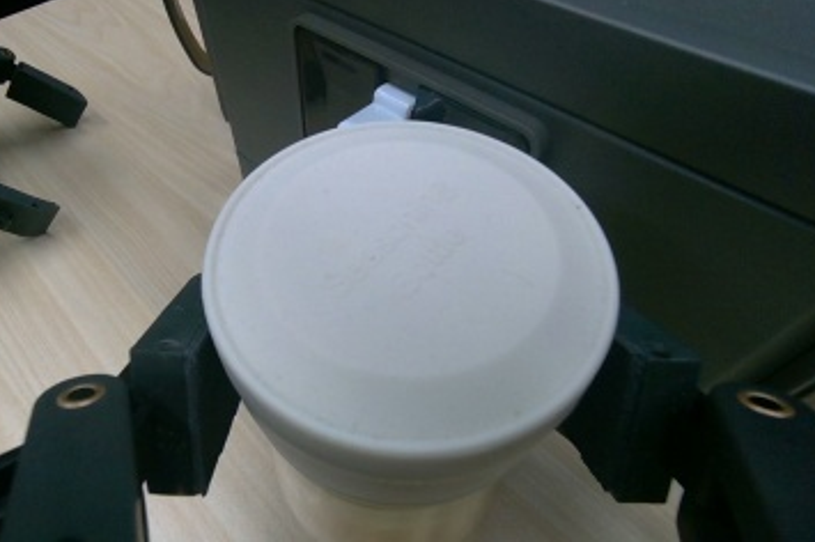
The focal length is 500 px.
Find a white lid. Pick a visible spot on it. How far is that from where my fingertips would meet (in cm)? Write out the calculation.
Where the fingertips would meet: pixel (380, 304), depth: about 11.2 cm
White lid: pixel (412, 288), depth: about 5.9 cm
Ahead = object depth - fingertip depth = 5.9 - 11.2 = -5.3 cm
Right of the fingertips: about -0.1 cm
Down from the fingertips: about -0.6 cm
Straight-line distance = sqrt(ahead^2 + right^2 + down^2) = sqrt((-5.3)^2 + (-0.1)^2 + (-0.6)^2) = 5.3 cm
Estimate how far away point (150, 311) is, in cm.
21.4
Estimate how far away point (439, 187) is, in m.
0.068
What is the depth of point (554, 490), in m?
0.164
